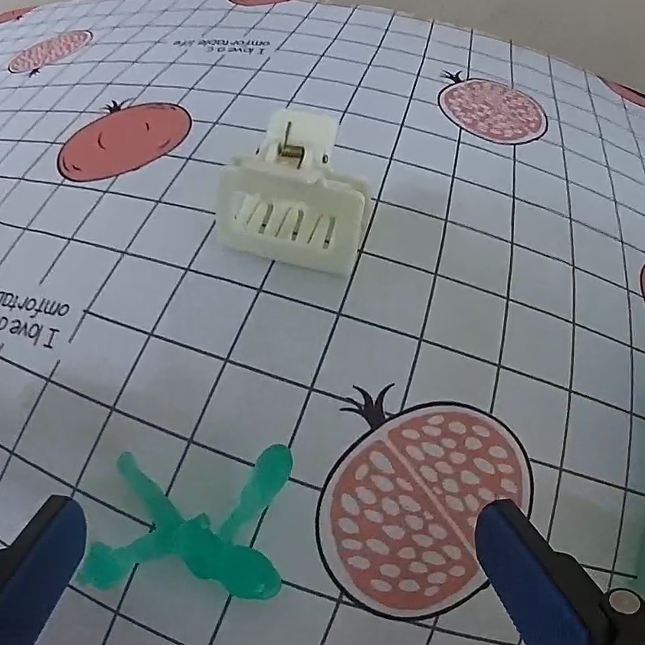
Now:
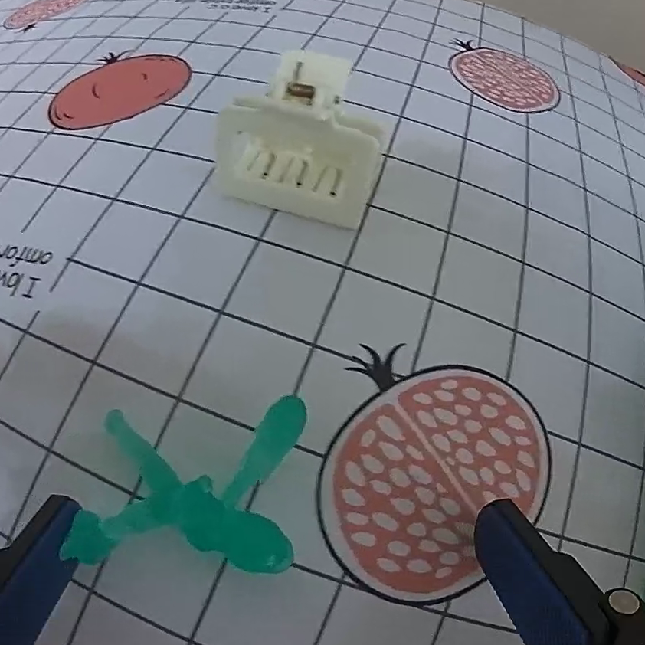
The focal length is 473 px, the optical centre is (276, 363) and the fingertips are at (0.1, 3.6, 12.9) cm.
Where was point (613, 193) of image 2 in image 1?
[598, 219]
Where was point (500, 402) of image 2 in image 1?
[484, 434]
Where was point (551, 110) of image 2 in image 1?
[538, 139]
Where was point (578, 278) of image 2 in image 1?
[562, 309]
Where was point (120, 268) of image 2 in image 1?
[133, 319]
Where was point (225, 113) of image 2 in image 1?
[224, 171]
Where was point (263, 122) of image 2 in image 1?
[258, 183]
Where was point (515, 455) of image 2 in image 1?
[498, 482]
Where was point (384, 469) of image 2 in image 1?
[377, 500]
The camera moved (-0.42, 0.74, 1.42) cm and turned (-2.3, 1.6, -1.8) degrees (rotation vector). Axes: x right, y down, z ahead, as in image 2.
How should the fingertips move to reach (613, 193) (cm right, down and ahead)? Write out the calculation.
Match in image 1: (598, 219)
Lens distortion: too large to triangulate
Depth ≈ 16.4 cm
Right of the camera ≈ 15.3 cm
Down from the camera ≈ -7.7 cm
Offset = (right, down, depth) − fingertips = (15.3, -7.7, 16.4) − (0.1, 3.6, 12.9) = (15.2, -11.3, 3.5) cm
Would the fingertips close on that exact spot? no
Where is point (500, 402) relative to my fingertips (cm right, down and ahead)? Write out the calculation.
Match in image 1: (484, 434)
Lens distortion: large, but it has little effect on this depth
With the camera's turn undone = (484, 434) rotated by (2.3, -1.6, 1.8) degrees = (465, 420)
Parallax in x = 465 − 500 = -35 px
Pixels from centre = 465 − 276 = 189 px
Depth = (focal length × move right − pixels from centre × move ahead) / parallax = (473 × (-0.42) − 189 × 1.42) / (-35) = (-198.66 − 268.38) / (-35) = -467.04 / (-35) = 13.3 cm
Right of the camera ≈ 6.9 cm
Down from the camera ≈ 1.2 cm
Offset = (right, down, depth) − fingertips = (6.9, 1.2, 13.3) − (0.1, 3.6, 12.9) = (6.8, -2.4, 0.4) cm
Would the fingertips close on that exact spot? no
